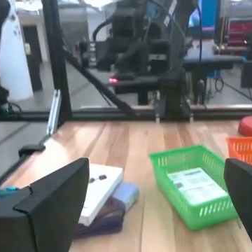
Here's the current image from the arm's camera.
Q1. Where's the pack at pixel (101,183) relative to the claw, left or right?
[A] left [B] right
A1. [A]

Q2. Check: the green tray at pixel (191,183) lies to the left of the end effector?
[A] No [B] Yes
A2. [A]

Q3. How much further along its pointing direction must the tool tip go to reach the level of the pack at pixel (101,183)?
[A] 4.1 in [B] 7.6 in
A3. [B]

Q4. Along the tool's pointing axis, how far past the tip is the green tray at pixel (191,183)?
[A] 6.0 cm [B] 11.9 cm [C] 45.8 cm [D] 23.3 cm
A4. [D]

